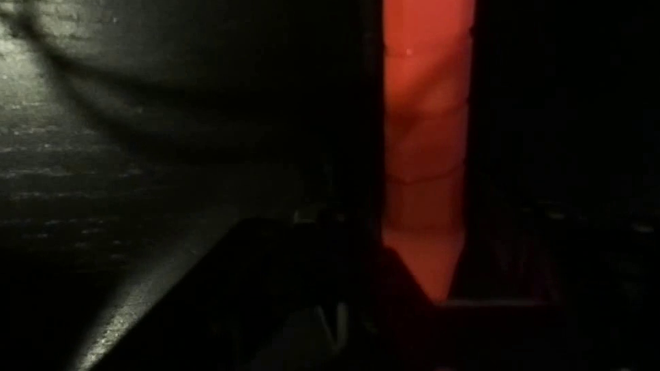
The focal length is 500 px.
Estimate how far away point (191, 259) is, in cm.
17.8
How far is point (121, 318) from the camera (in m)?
0.184
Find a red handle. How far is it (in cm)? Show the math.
Location: (429, 37)
Endpoints: (384, 92), (469, 92)
Size in the image = 469 - 384 = 85 px
Real size: about 2.4 cm
Depth = focal length * real size / size in the image = 500 * 2.4 / 85 = 14.1 cm
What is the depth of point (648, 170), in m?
0.188
